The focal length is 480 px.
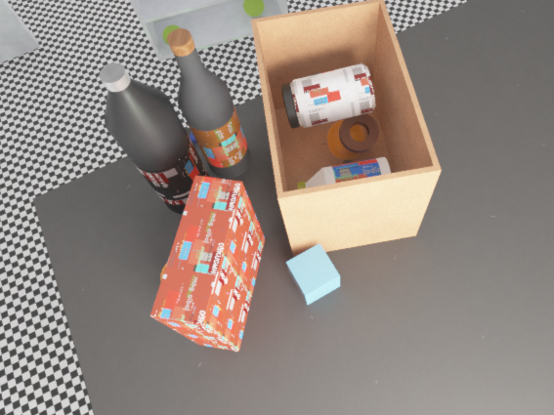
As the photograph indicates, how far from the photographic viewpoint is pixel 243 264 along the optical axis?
67.3 centimetres

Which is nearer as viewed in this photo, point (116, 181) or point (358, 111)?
point (358, 111)

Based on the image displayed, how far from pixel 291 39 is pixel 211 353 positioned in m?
0.49

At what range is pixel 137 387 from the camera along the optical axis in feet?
2.36

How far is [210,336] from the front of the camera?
0.61 meters

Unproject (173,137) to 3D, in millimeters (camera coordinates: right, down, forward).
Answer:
(-139, -95, 649)

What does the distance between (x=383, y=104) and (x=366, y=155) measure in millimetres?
93

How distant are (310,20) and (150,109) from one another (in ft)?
0.92

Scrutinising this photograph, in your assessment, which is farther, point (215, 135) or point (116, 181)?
point (116, 181)

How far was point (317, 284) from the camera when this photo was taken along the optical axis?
2.255 feet

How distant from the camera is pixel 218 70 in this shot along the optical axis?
182.5cm

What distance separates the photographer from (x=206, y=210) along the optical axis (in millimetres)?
591

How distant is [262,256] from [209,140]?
20.3 cm

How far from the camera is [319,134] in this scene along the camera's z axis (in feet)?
2.81

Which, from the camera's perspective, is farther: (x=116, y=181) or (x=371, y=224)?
(x=116, y=181)

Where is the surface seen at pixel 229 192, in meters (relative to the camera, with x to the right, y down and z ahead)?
(-0.059, -0.019, 0.598)

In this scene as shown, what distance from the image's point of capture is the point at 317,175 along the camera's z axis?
76.3 cm
